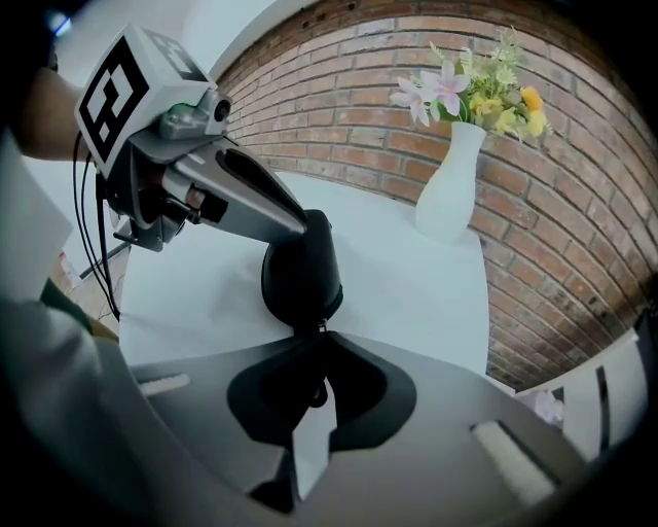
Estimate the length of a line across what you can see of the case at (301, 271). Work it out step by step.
Real size ≈ 6.9 cm
Endpoints: (261, 279), (336, 265)
Apparent size = √((336 - 261)² + (279 - 265)²) = 76 px
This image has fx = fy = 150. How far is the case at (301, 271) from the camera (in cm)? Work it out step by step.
Distance = focal length · real size / apparent size = 150 · 6.9 / 76 = 13.6 cm
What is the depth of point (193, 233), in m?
0.24
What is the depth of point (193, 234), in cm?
24.2
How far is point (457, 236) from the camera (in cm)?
23.2
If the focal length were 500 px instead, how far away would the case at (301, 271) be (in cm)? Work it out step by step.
Distance = focal length · real size / apparent size = 500 · 6.9 / 76 = 45.4 cm
